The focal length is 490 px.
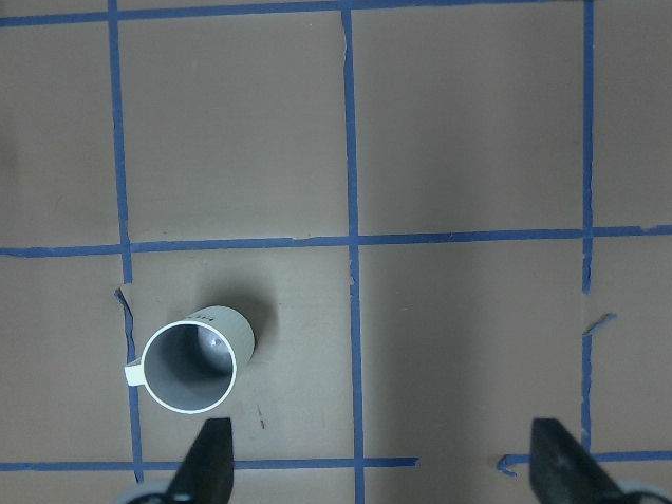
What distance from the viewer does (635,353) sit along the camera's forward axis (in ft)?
1.660

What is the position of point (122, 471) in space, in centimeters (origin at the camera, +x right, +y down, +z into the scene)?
(-23.4, 24.0, 53.5)

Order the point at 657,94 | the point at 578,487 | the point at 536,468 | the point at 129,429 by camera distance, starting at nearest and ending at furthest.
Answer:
the point at 578,487
the point at 536,468
the point at 657,94
the point at 129,429

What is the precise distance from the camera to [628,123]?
490 mm

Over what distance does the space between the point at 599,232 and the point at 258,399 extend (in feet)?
1.299

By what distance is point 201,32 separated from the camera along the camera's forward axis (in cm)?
49.9

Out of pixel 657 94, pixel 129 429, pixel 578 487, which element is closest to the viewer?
pixel 578 487

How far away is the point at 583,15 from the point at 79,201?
0.547 metres

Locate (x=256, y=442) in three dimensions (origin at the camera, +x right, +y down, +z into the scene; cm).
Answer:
(-8.6, 20.5, 52.8)

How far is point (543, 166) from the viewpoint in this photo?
496 mm

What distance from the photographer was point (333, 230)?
509 mm

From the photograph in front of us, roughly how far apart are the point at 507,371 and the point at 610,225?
0.183m

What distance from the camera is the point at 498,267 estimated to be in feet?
1.657

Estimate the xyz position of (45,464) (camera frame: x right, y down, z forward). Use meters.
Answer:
(-0.318, 0.233, 0.537)

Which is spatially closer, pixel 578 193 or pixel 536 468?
pixel 536 468

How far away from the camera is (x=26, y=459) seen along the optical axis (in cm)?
53.7

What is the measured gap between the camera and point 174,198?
513 millimetres

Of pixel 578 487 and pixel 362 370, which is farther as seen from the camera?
pixel 362 370

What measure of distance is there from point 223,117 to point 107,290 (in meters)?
0.220

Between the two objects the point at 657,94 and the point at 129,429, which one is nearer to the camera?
the point at 657,94

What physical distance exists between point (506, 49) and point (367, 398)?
386 mm

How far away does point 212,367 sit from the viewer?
52.4 cm

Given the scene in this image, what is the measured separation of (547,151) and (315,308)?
286 mm
